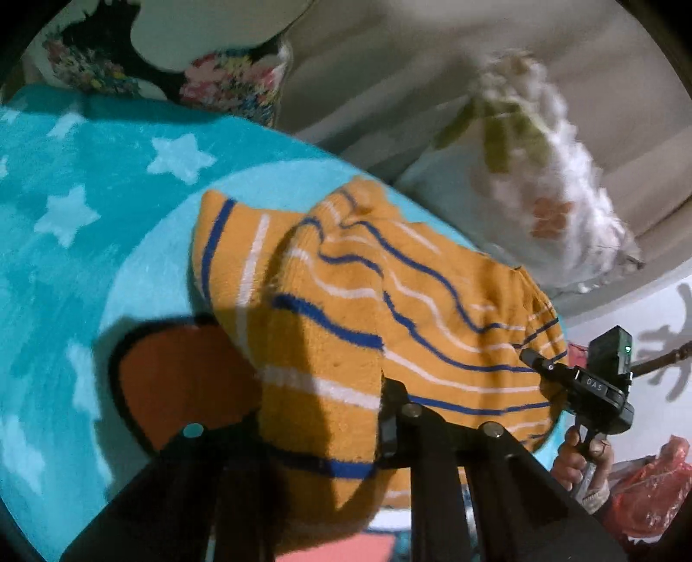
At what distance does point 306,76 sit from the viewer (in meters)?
0.208

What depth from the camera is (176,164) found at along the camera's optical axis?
158 millimetres

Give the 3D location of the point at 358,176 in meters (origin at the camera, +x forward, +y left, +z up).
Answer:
(0.252, -0.015, 0.113)

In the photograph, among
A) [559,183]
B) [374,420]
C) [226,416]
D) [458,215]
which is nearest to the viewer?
[374,420]

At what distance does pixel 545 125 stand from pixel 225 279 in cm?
28.7

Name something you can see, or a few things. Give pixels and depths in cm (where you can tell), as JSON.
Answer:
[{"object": "white pillow", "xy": [540, 207], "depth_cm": 23.8}, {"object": "small orange garment", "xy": [389, 311]}, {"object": "turquoise blanket", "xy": [87, 268]}]

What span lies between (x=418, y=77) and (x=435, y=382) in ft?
0.866

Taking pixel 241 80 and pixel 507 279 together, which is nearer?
pixel 241 80

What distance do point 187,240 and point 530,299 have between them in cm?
35.9

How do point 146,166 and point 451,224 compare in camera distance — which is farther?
point 451,224

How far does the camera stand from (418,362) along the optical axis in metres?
0.166

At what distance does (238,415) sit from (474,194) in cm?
30.1

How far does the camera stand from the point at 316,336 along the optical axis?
91 millimetres

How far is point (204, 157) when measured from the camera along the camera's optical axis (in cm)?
17.3

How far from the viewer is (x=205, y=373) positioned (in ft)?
0.440

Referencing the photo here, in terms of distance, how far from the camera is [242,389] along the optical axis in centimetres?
14.1

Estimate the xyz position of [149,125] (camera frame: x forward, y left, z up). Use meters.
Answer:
(0.149, 0.164, 0.139)

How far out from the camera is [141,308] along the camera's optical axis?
0.124 meters
